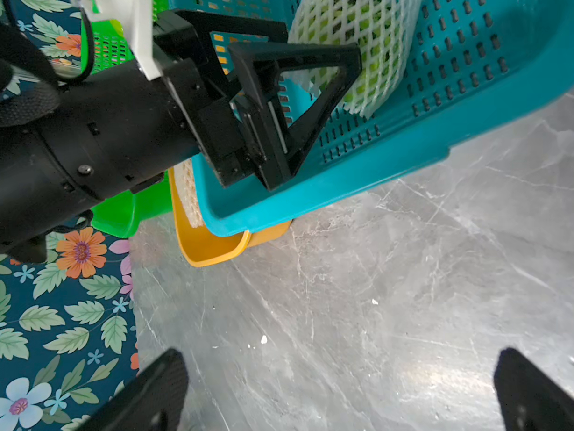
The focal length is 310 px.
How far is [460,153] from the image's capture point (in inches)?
7.93

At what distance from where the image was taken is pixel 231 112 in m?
0.153

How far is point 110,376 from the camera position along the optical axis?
2.666 feet

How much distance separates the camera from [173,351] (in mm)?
100

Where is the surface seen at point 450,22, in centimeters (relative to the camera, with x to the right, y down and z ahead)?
(11.4, -12.5, 19.4)

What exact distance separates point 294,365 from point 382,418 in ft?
0.367

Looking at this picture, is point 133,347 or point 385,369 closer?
point 385,369

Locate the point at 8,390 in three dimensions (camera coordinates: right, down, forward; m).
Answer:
(-0.519, 0.303, 0.712)

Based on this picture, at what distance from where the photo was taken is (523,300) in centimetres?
18.1

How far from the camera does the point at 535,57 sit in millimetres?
87

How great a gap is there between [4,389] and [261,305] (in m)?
0.623

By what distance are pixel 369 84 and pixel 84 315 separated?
823 mm

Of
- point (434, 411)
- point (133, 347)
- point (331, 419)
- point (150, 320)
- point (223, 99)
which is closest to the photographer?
point (223, 99)

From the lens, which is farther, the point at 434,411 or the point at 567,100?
the point at 434,411

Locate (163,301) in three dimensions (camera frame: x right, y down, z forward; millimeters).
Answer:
(-222, 145, 639)

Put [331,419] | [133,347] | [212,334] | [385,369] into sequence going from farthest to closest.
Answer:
[133,347], [212,334], [331,419], [385,369]

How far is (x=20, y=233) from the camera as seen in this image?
0.159m

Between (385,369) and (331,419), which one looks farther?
(331,419)

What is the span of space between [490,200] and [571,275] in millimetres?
58

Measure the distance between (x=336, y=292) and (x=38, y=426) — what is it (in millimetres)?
755

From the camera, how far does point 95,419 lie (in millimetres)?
76

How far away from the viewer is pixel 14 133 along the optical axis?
145 mm

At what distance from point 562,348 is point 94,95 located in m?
0.277
